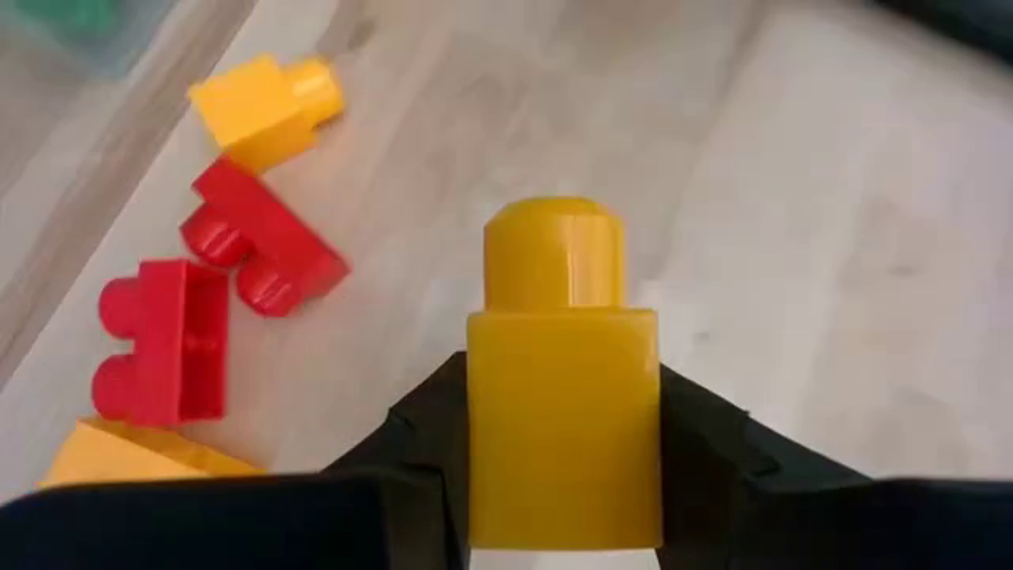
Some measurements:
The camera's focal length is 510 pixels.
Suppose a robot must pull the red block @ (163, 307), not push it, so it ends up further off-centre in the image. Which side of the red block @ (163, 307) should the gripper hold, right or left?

Left

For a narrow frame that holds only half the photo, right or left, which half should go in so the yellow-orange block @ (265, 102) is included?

Left

